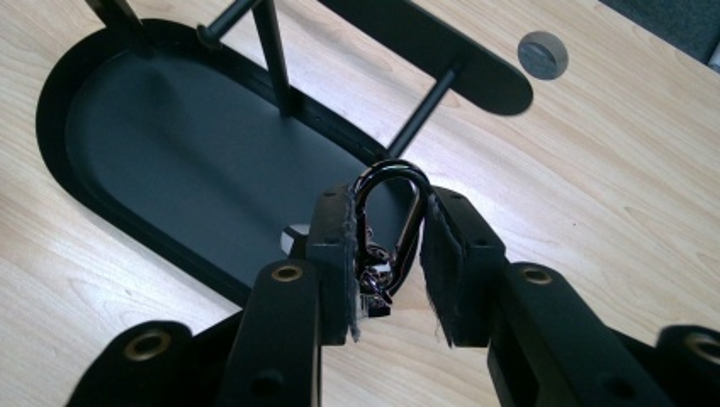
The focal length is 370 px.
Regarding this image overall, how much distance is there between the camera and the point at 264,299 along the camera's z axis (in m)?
0.065

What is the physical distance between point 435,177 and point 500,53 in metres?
0.134

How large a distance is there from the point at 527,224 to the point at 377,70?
7.27 inches

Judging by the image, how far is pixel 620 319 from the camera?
1.015ft

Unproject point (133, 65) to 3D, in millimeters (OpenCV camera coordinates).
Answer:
(-183, -112, 297)

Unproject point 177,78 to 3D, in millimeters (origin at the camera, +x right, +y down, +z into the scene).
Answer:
(-148, -102, 299)

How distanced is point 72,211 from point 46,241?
2.8cm

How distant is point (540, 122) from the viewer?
0.329 m

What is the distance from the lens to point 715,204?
335 millimetres

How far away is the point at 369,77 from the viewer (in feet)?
1.045

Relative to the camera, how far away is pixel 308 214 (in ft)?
0.962

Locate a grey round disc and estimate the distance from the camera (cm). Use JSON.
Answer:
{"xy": [544, 55], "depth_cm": 34.1}

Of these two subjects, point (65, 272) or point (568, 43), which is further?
point (568, 43)

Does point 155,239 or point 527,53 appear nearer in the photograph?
point 155,239

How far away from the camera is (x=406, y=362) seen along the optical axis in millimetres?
286

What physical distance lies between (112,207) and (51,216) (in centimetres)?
4.5

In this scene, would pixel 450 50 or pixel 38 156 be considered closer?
pixel 450 50

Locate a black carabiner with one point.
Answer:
[391, 180]

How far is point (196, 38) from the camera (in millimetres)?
298
